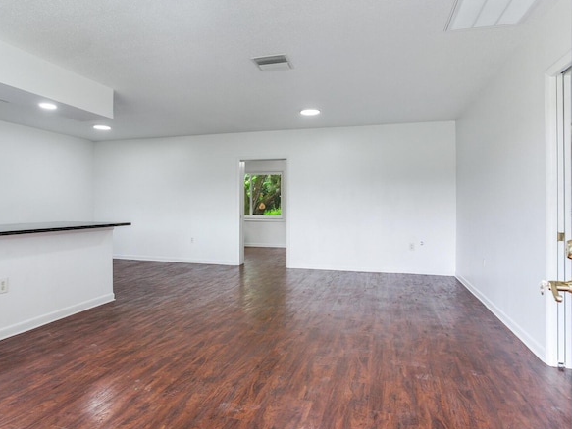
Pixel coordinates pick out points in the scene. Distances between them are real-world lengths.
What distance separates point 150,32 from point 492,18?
2280 mm

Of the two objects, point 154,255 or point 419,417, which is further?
point 154,255

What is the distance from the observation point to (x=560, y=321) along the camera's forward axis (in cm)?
215

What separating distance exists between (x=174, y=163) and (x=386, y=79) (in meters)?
4.28

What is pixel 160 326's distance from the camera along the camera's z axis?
120 inches

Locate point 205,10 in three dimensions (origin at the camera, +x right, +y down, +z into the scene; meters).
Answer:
(-0.49, -1.26, 2.10)

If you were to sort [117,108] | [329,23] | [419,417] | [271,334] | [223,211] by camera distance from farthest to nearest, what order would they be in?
[223,211], [117,108], [271,334], [329,23], [419,417]

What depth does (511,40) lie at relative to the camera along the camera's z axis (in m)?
2.49

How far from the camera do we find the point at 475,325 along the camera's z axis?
9.75 feet

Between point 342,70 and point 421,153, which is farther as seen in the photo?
point 421,153

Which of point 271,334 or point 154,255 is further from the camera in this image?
point 154,255

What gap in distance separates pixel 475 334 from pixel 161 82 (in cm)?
366

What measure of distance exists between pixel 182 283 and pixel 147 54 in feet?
9.84

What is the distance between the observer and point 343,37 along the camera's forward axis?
2427 millimetres

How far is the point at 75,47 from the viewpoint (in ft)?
8.64

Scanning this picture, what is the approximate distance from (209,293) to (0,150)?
3936 millimetres

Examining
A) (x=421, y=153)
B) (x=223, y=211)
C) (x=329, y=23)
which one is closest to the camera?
(x=329, y=23)

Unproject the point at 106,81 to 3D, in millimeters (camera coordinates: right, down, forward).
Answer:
(-1760, -1305, 3376)

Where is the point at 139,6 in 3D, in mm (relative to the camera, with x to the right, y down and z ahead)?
(-876, -1252, 2058)

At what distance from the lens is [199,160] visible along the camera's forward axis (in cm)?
614

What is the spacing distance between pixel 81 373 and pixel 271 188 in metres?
6.83

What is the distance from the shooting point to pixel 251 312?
11.2ft

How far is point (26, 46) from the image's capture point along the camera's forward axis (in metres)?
2.64
